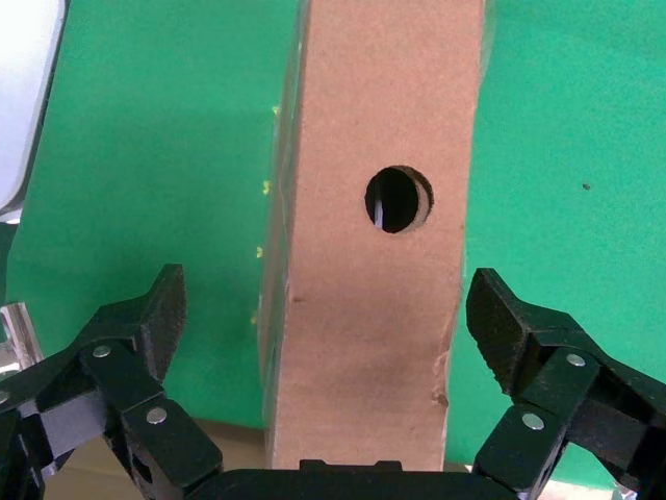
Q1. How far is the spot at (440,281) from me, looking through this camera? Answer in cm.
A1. 12.8 centimeters.

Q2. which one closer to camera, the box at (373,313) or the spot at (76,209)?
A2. The box at (373,313).

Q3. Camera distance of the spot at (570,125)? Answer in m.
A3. 0.375 meters.

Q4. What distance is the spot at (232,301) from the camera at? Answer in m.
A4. 0.362 meters.

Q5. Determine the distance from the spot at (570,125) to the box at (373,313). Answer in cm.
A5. 32.8 centimeters.

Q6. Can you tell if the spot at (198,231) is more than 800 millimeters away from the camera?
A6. No.

